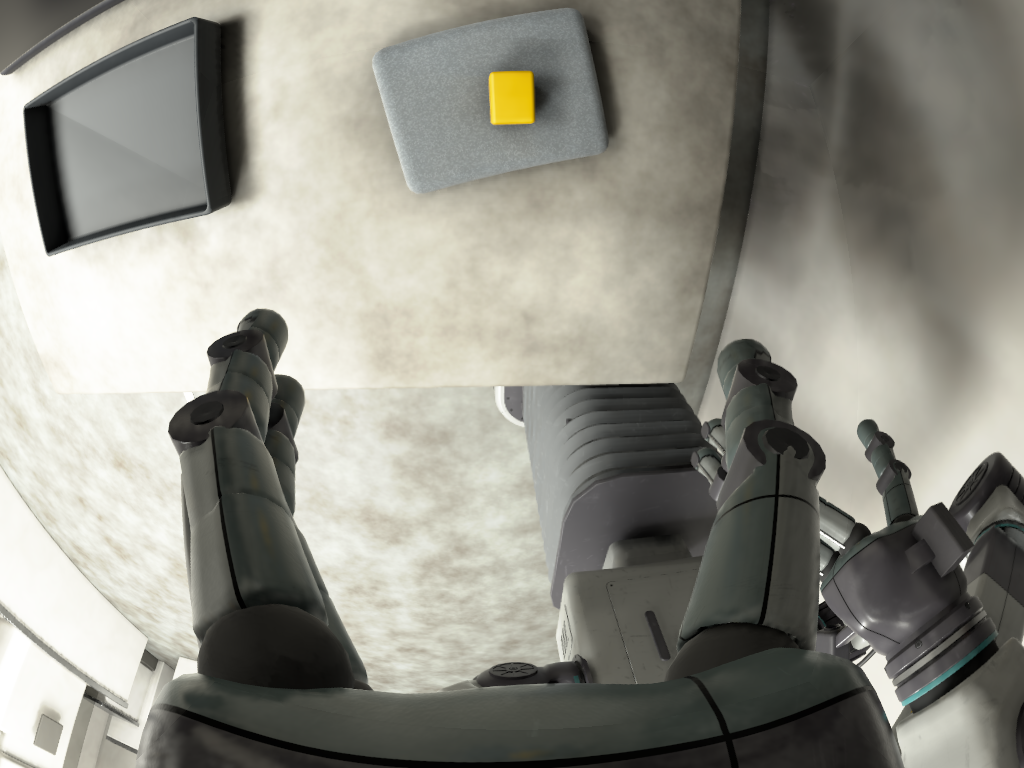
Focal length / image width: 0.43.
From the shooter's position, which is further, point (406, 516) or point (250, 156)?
point (406, 516)

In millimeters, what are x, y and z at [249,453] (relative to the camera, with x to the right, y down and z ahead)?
(-43, 11, 63)

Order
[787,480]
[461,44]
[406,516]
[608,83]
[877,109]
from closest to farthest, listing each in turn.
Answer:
[787,480]
[461,44]
[608,83]
[877,109]
[406,516]

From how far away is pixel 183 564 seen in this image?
2192 millimetres

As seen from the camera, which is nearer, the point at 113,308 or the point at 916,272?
the point at 113,308

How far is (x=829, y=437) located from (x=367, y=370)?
113.0cm

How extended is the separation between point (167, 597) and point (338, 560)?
6.539 ft

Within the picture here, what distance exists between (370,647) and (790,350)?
330.5 centimetres

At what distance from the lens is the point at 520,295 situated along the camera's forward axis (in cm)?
49.9

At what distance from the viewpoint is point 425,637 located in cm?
272.3

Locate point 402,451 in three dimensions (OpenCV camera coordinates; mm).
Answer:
(-445, 274, 1738)

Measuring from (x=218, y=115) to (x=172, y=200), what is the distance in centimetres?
12.1

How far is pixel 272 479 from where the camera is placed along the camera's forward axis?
0.206ft

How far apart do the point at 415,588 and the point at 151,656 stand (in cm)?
453.4

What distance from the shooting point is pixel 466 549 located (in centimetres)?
213.3

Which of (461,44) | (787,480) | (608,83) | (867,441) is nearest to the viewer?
(787,480)

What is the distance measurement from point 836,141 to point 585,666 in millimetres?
1284

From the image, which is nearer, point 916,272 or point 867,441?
point 867,441

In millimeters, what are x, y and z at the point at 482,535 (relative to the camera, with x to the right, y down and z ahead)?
(-145, 744, 2075)

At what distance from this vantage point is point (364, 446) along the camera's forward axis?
1.711m

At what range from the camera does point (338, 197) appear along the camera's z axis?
417 mm

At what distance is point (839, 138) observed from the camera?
0.792 m

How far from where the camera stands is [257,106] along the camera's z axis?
13.68 inches
